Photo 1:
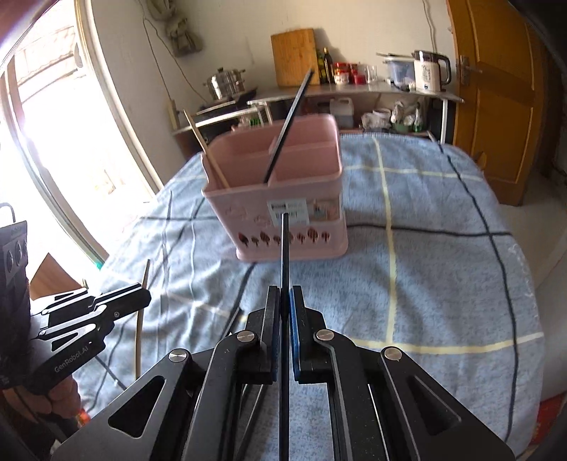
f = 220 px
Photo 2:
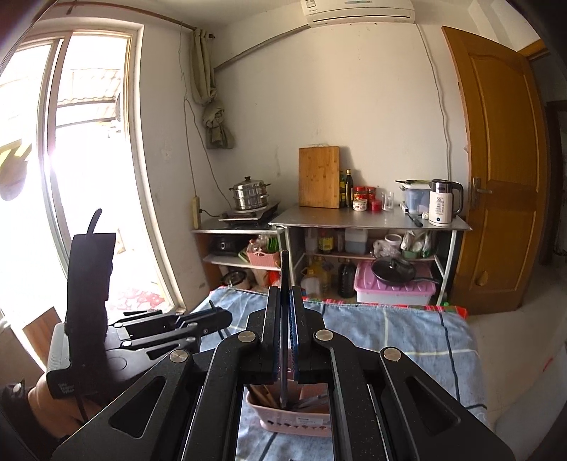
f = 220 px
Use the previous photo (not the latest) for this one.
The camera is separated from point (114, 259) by 0.369 metres.
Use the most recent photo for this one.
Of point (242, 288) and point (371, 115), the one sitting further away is point (242, 288).
